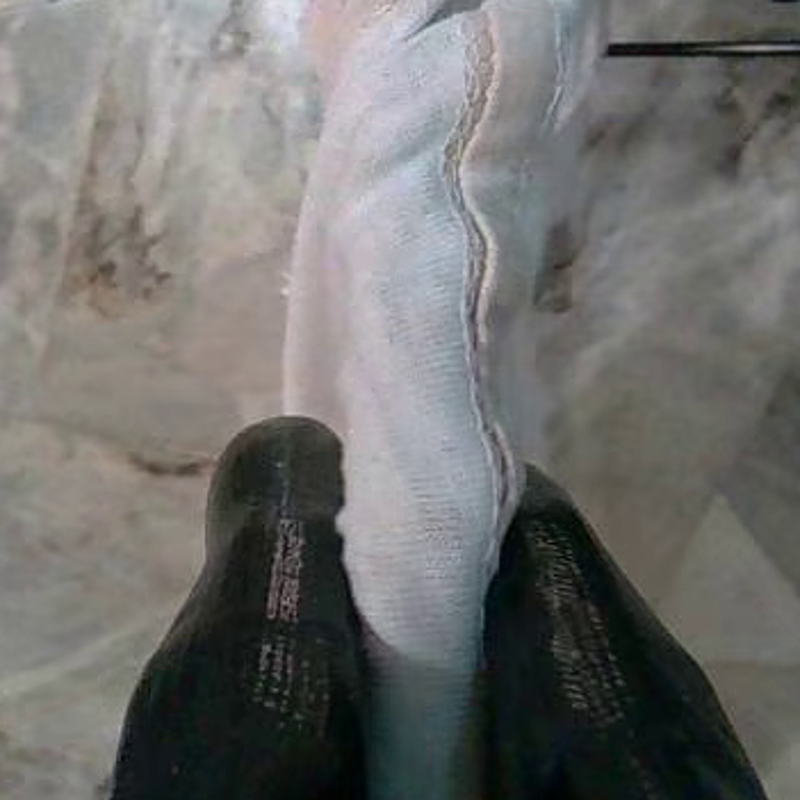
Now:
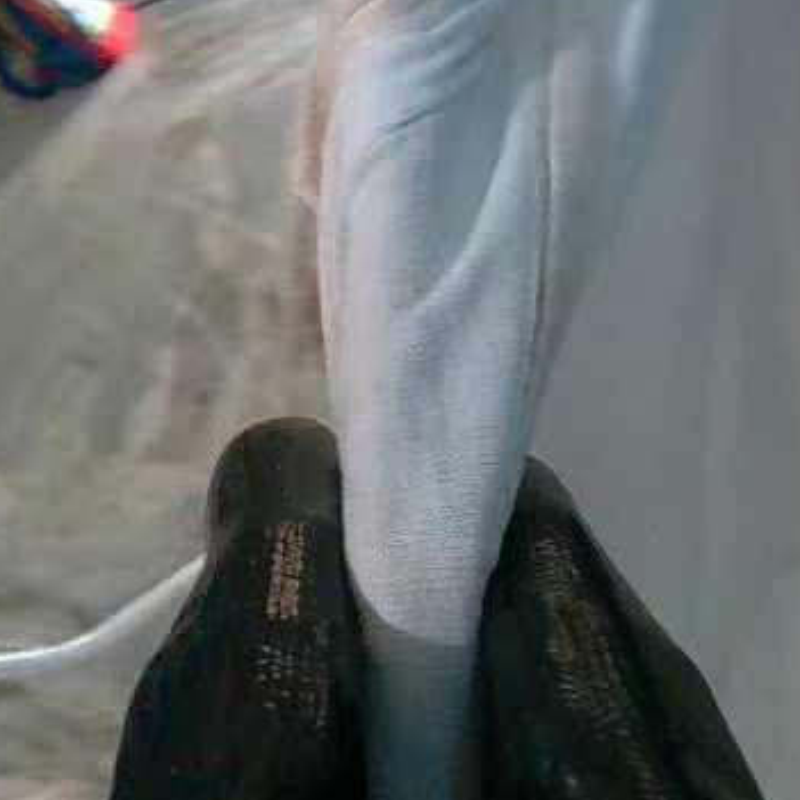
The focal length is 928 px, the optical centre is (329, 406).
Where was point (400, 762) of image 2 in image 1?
on the gripper
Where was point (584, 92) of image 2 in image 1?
moved
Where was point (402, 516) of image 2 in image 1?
moved
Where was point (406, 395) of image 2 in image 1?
moved
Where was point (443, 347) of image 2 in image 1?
moved
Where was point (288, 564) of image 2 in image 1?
on the gripper
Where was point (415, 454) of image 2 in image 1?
moved
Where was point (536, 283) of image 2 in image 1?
moved
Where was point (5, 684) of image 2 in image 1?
out of view
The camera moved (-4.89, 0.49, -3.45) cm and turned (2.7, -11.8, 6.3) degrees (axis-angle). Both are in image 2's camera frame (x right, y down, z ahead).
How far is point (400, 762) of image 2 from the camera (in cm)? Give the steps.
Same point in image 1: it moves with the camera, so can't triangulate
Depth ≈ 6.5 cm
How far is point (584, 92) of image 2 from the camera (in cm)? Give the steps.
Same point in image 1: it moved, so can't triangulate
Depth ≈ 7.9 cm
